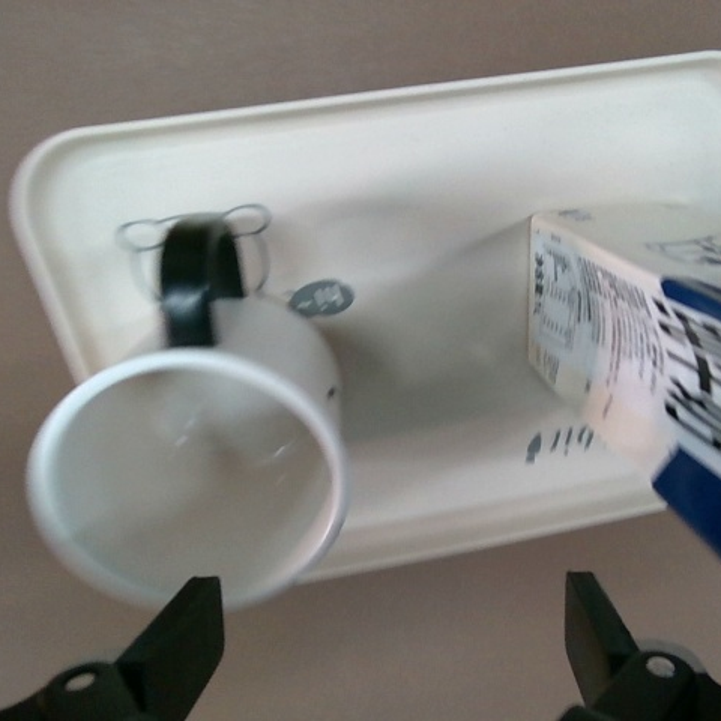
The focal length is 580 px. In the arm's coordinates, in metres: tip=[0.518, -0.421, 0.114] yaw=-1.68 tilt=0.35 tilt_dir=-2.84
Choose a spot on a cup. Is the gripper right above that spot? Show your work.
Cup: at (190, 481)
Going straight down, the gripper lands at: (373, 395)
Error right in the picture: about -0.080 m
Error up in the picture: about -0.015 m
Picture right, in the arm's axes = (cos(yaw), sin(yaw)) = (cos(-1.68), sin(-1.68)) = (-0.109, -0.994)
Picture up, in the arm's axes = (-sin(yaw), cos(yaw)) = (0.994, -0.109)
Move = error right * picture right + error up * picture up = -0.080 * (-0.109, -0.994) + (-0.015) * (0.994, -0.109) = (-0.006, 0.081) m
Target = tip + move = (0.518, -0.421) + (-0.006, 0.081) = (0.512, -0.340) m
Length of the move = sqrt((-0.006)^2 + 0.081^2) = 0.081 m
Lined up (within 0.02 m)? 0.081 >= 0.02, so no
